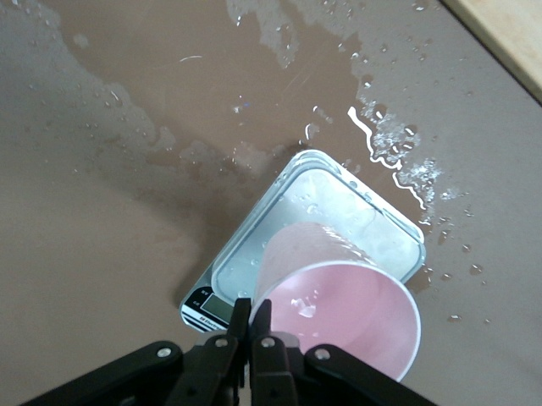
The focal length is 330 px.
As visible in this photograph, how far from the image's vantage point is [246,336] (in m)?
0.129

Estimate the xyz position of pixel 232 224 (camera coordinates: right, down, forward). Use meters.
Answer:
(-0.038, 0.016, 0.301)

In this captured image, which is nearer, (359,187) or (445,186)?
(359,187)

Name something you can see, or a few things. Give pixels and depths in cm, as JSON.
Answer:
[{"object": "wet scale plate", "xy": [339, 199], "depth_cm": 25.8}, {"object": "cup", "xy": [347, 317], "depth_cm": 20.1}]

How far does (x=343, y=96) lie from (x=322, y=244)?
153 millimetres

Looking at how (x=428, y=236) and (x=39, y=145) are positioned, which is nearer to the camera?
(x=39, y=145)

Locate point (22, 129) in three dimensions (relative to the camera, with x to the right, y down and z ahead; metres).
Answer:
(-0.205, -0.063, 0.265)

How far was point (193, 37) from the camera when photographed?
0.251m

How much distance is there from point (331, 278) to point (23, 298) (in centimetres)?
29.9

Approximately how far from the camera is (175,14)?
0.804 feet

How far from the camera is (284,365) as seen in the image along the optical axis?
10.2cm

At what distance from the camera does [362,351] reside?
18.0 cm

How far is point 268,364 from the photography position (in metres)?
0.103

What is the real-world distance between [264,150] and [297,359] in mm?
195

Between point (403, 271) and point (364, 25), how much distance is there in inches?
8.01

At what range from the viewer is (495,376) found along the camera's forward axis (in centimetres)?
38.1

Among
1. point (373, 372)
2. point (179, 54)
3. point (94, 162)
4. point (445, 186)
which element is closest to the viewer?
point (373, 372)

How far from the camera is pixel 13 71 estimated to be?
251 mm
